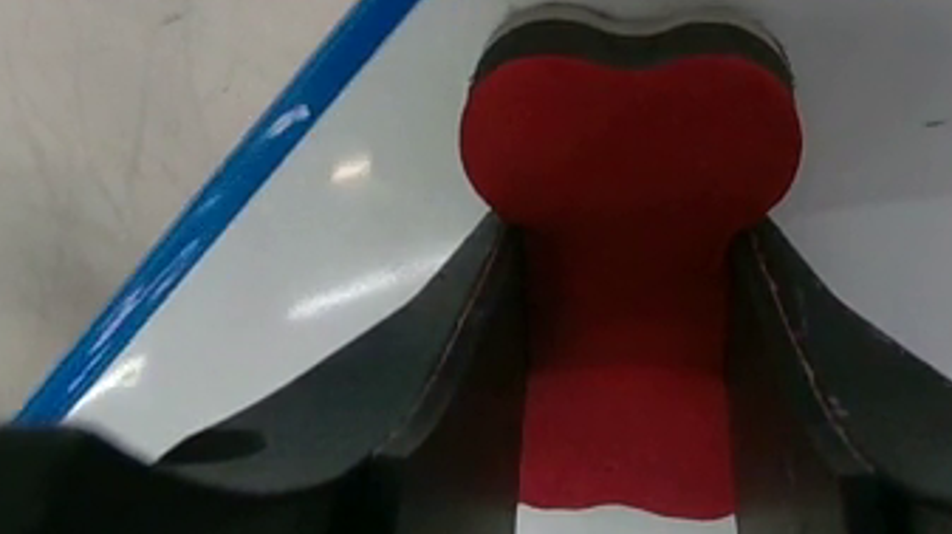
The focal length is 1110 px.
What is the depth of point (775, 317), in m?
0.11
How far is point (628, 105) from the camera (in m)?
0.13
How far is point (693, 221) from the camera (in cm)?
13.5
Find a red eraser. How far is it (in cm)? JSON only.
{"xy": [628, 137], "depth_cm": 13.2}
